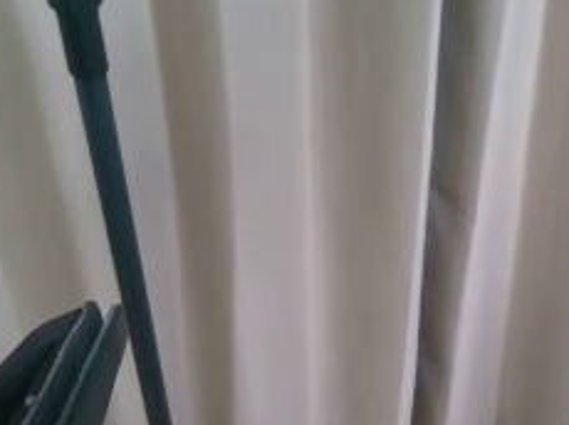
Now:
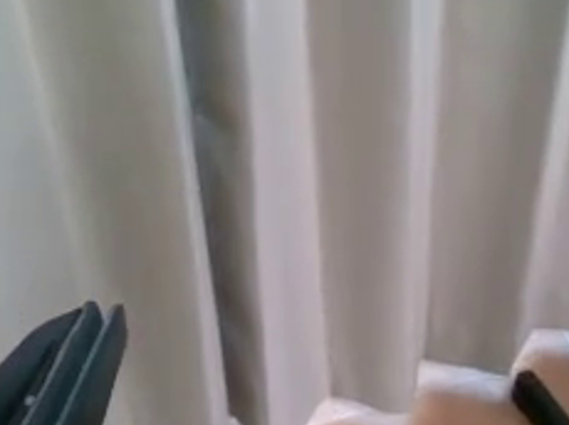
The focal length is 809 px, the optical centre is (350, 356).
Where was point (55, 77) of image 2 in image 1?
[324, 153]
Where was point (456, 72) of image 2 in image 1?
out of view
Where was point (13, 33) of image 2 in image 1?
[301, 119]
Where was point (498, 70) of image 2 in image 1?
out of view
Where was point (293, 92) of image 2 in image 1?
[512, 177]
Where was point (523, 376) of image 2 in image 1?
out of view
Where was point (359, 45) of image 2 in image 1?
out of view
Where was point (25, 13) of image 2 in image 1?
[313, 104]
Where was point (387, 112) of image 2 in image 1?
out of view
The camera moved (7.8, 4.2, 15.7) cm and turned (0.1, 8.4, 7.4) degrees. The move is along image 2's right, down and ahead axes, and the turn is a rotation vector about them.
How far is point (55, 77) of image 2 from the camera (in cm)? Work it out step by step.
Same point in image 1: (324, 153)
Lens distortion: small
Without the rotation = (324, 153) rotated by (-0.1, -8.4, -7.4) degrees = (178, 164)
Parallax in x = 178 - 55 = 123 px
Pixels from centre = 178 - 350 = -172 px
Depth = (focal length * move right - pixels from centre * move ahead) / parallax = (809 * 7.8 - (-172) * 15.7) / 123 = (6310.2 - (-2700.4)) / 123 = 9010.6 / 123 = 73.3 cm
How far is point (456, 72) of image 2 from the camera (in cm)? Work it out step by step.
Same point in image 1: out of view, so can't triangulate
Depth ~ 91.1 cm
